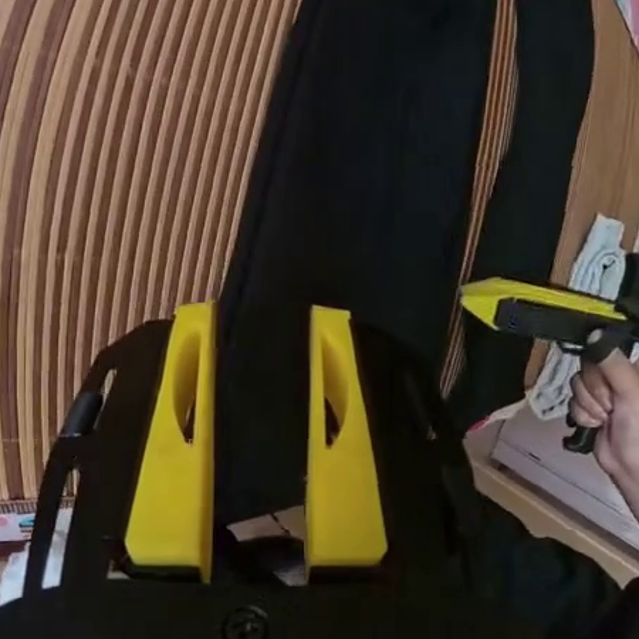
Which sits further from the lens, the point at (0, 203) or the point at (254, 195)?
The point at (254, 195).
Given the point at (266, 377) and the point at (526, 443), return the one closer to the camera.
The point at (266, 377).
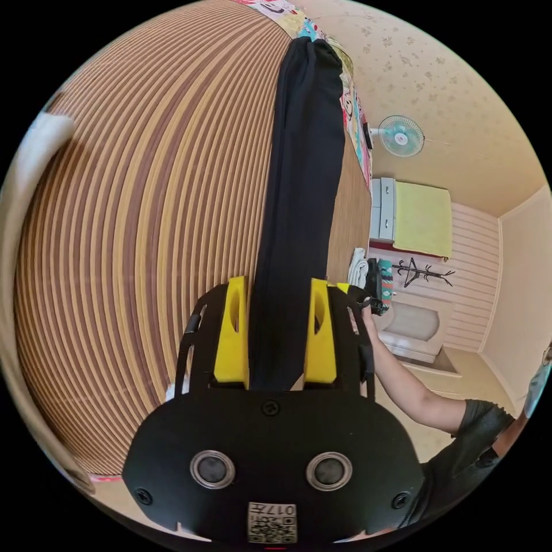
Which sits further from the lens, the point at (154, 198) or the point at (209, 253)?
The point at (209, 253).
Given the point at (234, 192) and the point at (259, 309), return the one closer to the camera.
The point at (234, 192).
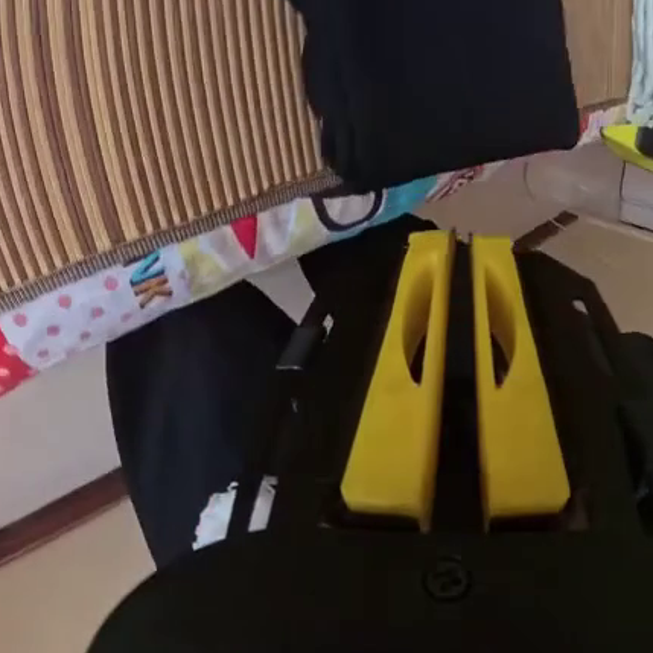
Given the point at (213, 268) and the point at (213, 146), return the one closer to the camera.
The point at (213, 146).
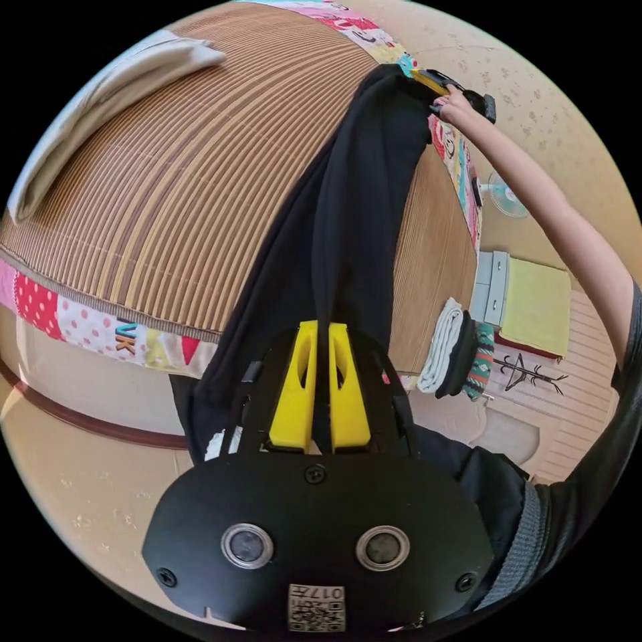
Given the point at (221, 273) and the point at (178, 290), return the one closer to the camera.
The point at (178, 290).
